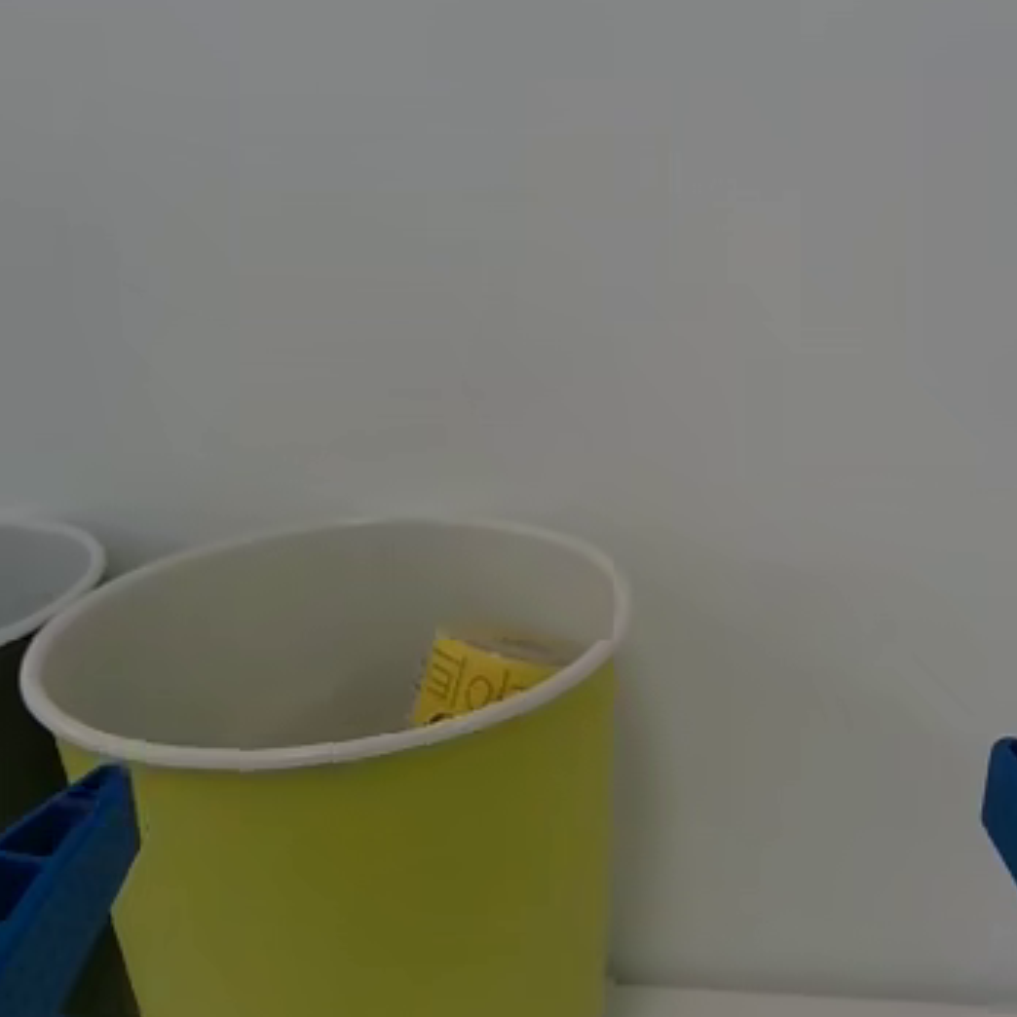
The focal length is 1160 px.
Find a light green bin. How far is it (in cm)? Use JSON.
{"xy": [366, 977], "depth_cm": 33.5}
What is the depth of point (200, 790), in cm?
30.6
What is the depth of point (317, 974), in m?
0.332
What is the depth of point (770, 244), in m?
0.427
